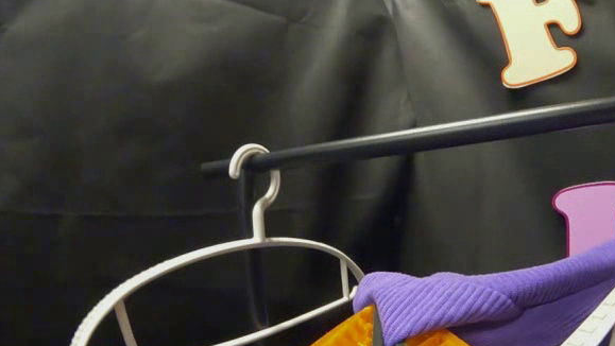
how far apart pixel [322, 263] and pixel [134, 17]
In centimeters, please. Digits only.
50.0
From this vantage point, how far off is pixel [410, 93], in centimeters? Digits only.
73.9
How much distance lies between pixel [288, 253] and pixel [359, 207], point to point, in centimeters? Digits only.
17.0
